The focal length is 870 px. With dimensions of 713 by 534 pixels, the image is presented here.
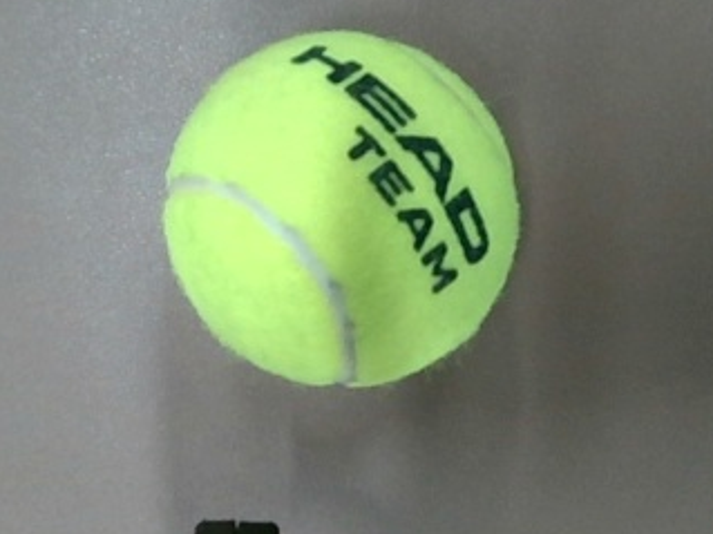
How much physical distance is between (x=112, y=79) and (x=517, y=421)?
0.378 ft

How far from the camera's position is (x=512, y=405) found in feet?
0.639

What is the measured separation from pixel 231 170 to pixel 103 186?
0.237 feet

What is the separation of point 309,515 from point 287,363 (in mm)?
79

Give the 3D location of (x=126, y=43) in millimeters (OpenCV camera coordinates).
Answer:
(-49, -47, 178)

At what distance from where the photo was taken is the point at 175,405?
0.194 meters

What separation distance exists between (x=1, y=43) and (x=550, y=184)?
0.120m

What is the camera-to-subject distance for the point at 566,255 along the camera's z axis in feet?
0.616

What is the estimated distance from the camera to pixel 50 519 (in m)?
0.200

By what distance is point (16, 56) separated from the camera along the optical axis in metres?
0.179

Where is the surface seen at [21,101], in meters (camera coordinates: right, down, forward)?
(-0.072, -0.036, 0.181)

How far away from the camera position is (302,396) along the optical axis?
194 millimetres

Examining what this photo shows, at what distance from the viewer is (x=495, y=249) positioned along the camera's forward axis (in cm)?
13.7

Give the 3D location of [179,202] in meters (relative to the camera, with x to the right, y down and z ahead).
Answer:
(-0.027, -0.010, 0.130)

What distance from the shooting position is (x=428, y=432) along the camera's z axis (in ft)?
0.642

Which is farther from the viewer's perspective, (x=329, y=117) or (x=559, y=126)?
(x=559, y=126)

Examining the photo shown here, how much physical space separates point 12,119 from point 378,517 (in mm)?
121

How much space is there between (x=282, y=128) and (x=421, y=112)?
21 mm

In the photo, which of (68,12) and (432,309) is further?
(68,12)

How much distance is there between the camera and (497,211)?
136 millimetres

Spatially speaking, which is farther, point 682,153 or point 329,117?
point 682,153
